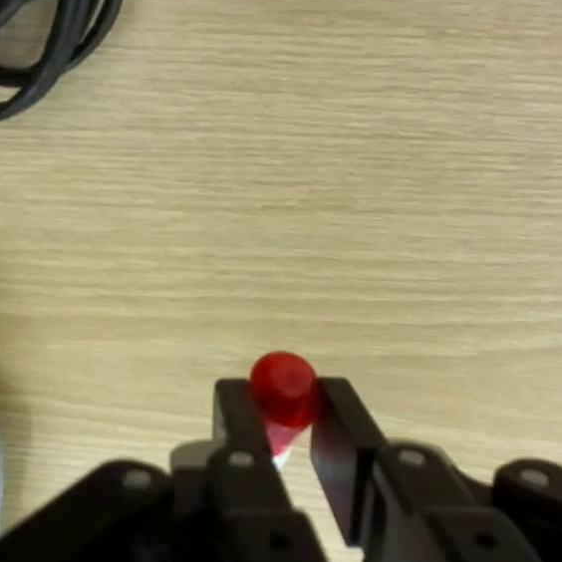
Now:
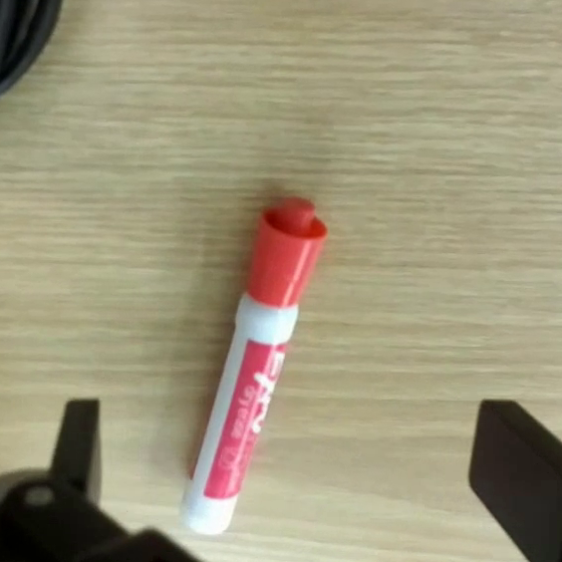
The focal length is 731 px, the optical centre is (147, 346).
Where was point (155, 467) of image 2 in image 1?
[173, 381]
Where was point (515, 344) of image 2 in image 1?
[463, 277]
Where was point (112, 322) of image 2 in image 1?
[143, 255]
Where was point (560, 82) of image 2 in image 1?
[494, 68]
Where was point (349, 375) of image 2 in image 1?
[332, 302]
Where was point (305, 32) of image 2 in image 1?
[302, 26]
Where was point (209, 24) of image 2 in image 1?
[230, 18]
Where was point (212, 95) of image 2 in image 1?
[230, 73]
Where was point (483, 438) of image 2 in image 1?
moved
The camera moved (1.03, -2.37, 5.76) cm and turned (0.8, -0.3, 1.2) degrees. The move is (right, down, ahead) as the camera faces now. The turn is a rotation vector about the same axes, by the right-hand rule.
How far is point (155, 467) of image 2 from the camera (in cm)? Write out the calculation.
In image 1: (173, 381)
Lens distortion: small
Without the rotation = (173, 381) rotated by (-0.8, 0.3, -1.2) degrees = (178, 391)
Parallax in y = 391 - 467 = -76 px
Pixels from centre = 391 - 346 = 45 px
Depth = (focal length * move down - pixels from centre * move ahead) / parallax = (731 * (-2.37) - 45 * 5.76) / (-76) = (-1732.47 - 259.2) / (-76) = -1991.67 / (-76) = 26.2 cm
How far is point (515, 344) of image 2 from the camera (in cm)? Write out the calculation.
In image 1: (463, 277)
Lens distortion: small
Without the rotation = (463, 277) rotated by (-0.8, 0.3, -1.2) degrees = (466, 280)
Parallax in y = 280 - 344 = -64 px
Pixels from centre = 280 - 346 = -66 px
Depth = (focal length * move down - pixels from centre * move ahead) / parallax = (731 * (-2.37) - (-66) * 5.76) / (-64) = (-1732.47 - (-380.16)) / (-64) = -1352.31 / (-64) = 21.1 cm
